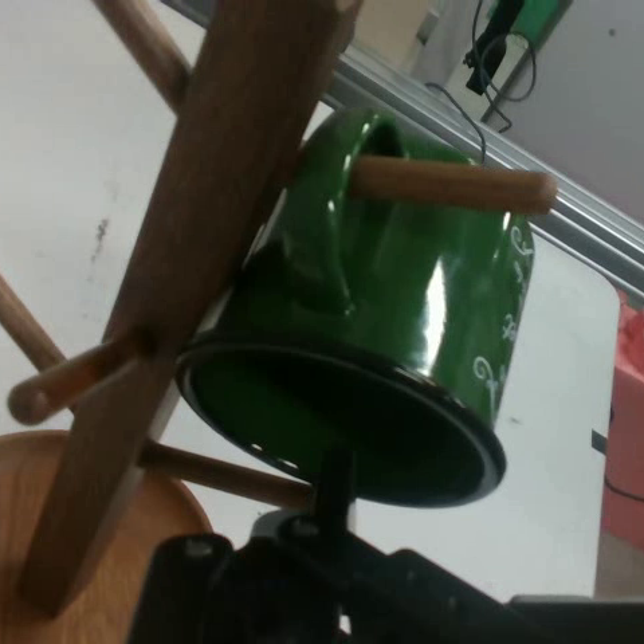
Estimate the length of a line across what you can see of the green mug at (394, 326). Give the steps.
Real size ≈ 7.4 cm
Opposite edges: (261, 247), (502, 390)
Apparent size = sqrt((502 - 261)^2 + (390 - 247)^2) = 280 px
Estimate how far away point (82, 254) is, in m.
0.51
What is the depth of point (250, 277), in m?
0.21
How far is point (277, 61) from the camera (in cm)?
16.7
